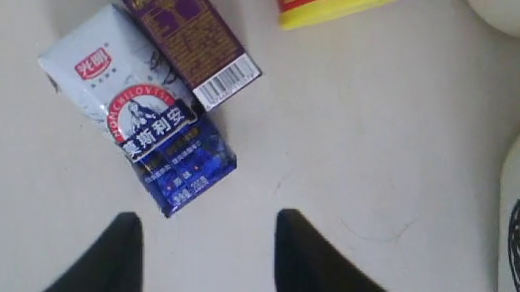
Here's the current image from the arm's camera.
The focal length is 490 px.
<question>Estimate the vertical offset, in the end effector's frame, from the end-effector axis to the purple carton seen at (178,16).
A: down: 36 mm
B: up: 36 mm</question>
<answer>B</answer>
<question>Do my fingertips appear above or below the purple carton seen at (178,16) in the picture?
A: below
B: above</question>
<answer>A</answer>
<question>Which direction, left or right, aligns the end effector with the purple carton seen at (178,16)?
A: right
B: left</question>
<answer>B</answer>
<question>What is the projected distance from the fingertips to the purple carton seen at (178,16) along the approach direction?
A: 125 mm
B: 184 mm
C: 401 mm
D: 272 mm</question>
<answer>A</answer>
